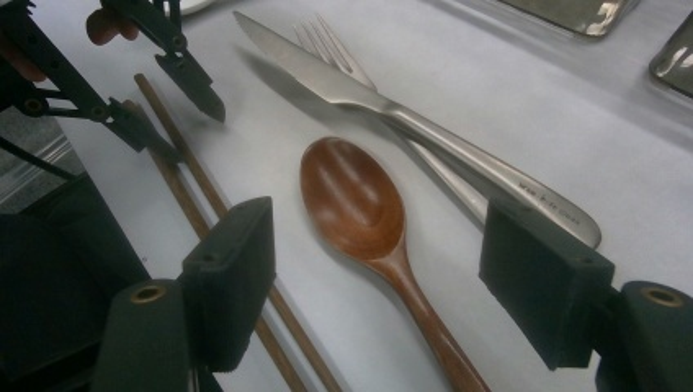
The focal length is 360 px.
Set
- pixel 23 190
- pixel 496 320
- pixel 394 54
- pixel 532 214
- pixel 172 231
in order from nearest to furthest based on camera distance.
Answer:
pixel 532 214 → pixel 496 320 → pixel 172 231 → pixel 394 54 → pixel 23 190

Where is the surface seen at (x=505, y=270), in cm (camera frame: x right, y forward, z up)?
(4.0, 8.9, -1.9)

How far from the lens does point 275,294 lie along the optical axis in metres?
0.16

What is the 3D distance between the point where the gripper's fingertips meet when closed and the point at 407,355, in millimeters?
68

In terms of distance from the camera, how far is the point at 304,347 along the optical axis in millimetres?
150

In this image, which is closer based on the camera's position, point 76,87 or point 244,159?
point 76,87

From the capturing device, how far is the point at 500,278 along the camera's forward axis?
0.300 ft

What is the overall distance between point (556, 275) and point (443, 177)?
0.339 ft

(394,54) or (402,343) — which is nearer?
(402,343)

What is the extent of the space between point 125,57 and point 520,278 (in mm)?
293

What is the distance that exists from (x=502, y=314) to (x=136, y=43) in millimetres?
298

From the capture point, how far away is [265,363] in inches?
5.94

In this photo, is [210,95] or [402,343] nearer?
[402,343]

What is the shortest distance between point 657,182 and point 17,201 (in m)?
1.51

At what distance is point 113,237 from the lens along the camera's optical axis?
0.815ft

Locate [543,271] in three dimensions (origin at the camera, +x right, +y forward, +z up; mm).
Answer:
(42, 75, -16)

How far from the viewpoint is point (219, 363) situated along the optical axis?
0.230 feet

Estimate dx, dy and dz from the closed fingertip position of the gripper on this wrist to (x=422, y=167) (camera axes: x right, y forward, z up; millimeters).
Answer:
(30, 68, 21)

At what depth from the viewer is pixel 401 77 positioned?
207mm

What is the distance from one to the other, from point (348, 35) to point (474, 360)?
0.20m

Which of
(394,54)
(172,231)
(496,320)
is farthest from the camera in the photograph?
(394,54)

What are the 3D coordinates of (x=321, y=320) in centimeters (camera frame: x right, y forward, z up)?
(-1.1, 15.5, -5.5)

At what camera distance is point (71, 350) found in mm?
182

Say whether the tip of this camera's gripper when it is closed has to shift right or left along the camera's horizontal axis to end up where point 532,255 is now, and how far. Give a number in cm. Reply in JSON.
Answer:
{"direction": "right", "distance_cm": 3.2}

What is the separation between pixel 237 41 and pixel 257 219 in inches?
7.94

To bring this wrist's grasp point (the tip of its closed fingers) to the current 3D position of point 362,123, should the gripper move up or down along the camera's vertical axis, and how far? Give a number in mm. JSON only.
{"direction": "up", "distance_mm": 47}

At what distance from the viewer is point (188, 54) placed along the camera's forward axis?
0.580 ft
